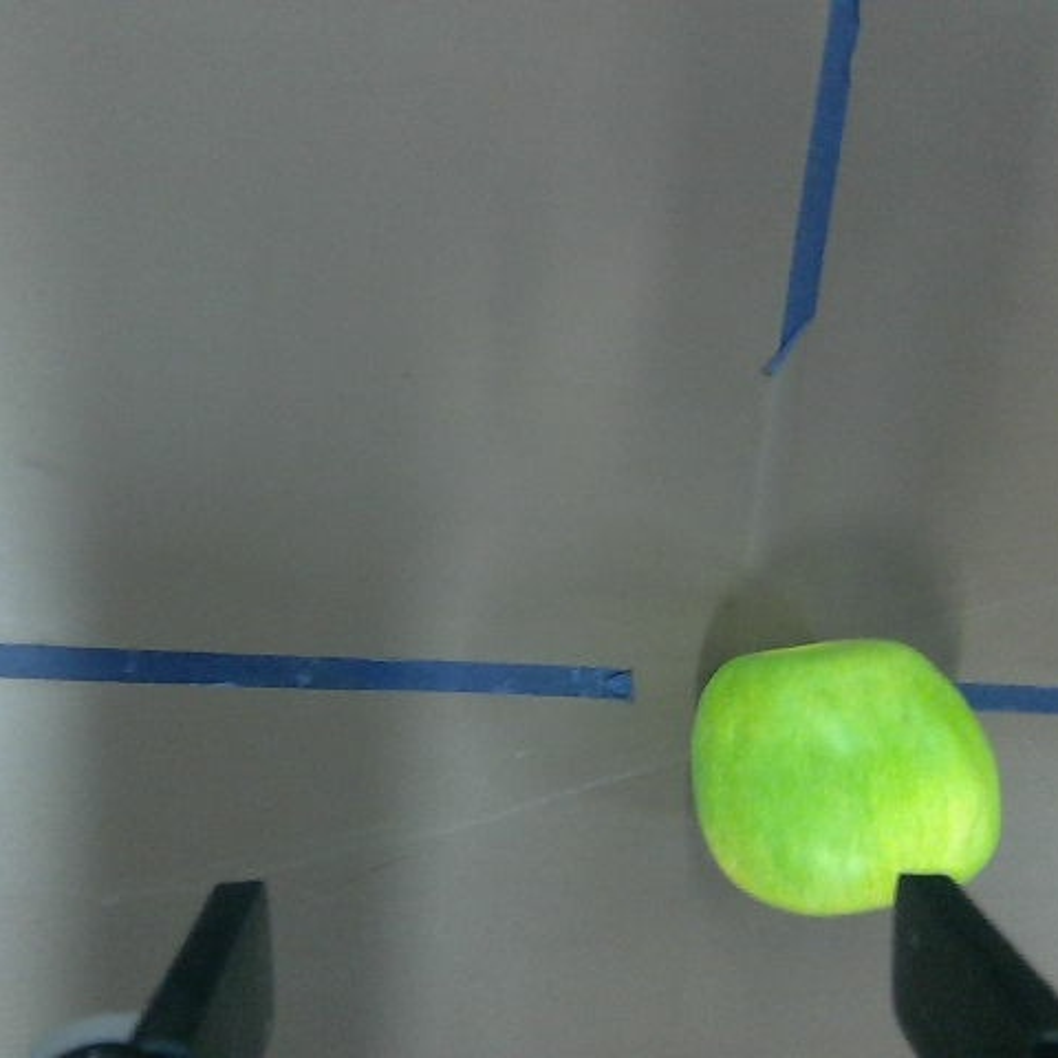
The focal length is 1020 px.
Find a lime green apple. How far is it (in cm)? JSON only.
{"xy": [845, 772], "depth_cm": 28.0}
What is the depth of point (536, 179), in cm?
28.3
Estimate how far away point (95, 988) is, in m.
0.31
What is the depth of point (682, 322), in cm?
29.9
